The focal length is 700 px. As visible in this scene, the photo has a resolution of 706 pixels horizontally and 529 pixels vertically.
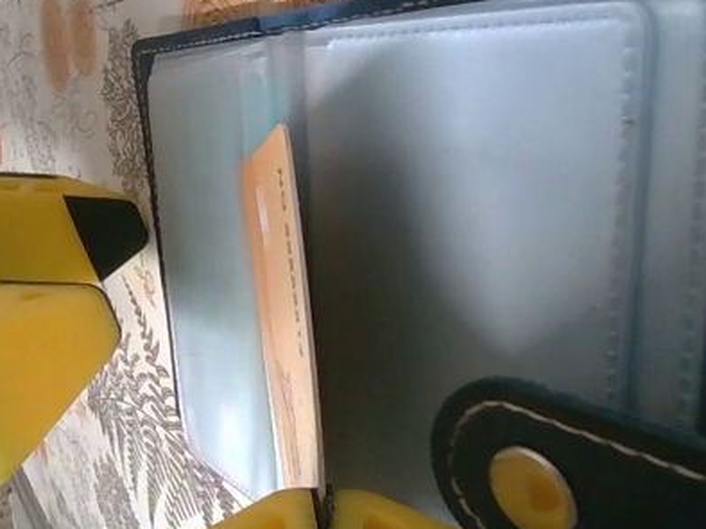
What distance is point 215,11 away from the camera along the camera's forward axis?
15.1cm

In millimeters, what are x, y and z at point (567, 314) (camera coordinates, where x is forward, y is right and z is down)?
(81, 24, 6)

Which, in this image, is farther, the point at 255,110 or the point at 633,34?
the point at 255,110

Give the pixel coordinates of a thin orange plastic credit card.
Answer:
(285, 314)

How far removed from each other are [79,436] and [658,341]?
13.32 inches

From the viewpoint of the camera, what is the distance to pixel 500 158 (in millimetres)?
83

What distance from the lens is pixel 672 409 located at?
0.07 meters

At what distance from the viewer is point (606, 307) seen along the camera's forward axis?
0.252 ft

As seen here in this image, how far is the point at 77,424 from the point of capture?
13.70 inches

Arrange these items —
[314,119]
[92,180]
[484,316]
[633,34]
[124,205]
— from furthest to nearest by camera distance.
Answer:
[92,180], [124,205], [314,119], [484,316], [633,34]

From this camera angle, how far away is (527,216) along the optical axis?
0.08m

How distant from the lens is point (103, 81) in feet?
0.73

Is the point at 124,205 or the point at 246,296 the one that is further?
the point at 124,205

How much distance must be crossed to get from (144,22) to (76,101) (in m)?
0.08

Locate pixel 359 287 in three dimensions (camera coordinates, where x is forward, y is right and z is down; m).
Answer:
(0.112, 0.001, 0.004)

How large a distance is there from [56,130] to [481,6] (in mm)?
246

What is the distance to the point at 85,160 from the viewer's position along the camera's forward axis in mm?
256
